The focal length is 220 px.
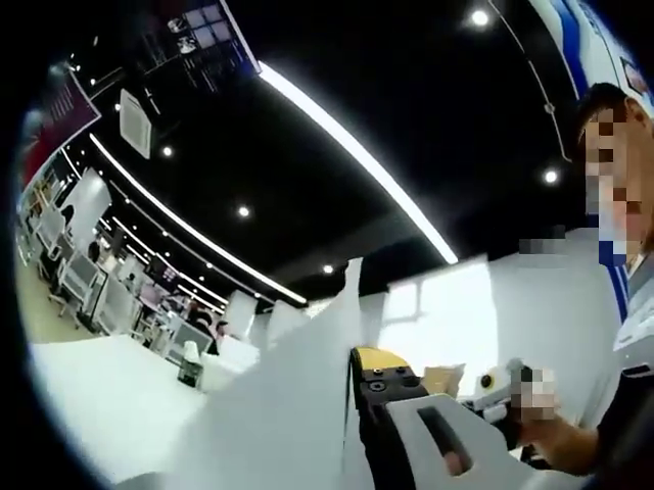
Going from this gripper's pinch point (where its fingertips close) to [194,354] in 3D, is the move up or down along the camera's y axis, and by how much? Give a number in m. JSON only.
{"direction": "down", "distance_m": 0.350}

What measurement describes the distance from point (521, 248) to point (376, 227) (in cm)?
212.7

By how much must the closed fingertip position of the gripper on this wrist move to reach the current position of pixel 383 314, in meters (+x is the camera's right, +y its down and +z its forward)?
(0.598, 1.032, 3.143)

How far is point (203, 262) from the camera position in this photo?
4.531m

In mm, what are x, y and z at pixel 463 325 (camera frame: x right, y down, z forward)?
(1432, 961, 2234)

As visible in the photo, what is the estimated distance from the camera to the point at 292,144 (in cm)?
209.0

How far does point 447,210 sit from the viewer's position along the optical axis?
239.5 centimetres

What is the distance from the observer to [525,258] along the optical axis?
208.5cm

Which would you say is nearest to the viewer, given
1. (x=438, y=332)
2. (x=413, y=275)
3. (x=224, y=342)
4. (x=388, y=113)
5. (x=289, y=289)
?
(x=224, y=342)

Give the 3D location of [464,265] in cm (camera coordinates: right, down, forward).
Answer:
(169.7, 27.9, 276.3)

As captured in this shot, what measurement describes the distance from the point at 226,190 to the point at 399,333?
3.239 metres

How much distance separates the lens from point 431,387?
129.1cm

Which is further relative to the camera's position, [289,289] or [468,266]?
[289,289]

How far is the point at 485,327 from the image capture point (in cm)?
199.7

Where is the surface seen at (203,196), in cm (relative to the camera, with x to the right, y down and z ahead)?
(-227.1, -79.8, 283.9)

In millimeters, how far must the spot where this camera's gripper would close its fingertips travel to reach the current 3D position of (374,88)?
1925

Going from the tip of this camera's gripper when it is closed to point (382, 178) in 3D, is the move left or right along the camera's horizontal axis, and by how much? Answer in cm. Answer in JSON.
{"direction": "right", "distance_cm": 32.9}

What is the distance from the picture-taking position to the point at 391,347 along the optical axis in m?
2.773

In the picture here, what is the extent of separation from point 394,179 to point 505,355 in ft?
7.165

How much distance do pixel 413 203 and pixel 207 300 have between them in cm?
651.5

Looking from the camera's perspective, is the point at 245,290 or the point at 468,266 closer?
the point at 468,266

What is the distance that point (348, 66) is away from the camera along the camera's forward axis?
51.45 inches

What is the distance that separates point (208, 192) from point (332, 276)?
2.698 m

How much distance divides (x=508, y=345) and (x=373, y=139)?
2.578 metres

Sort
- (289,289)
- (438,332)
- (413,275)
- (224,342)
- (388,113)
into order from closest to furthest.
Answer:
(224,342) → (388,113) → (438,332) → (413,275) → (289,289)

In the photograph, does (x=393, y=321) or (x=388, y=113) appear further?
(x=393, y=321)

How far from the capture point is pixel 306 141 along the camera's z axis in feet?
6.728
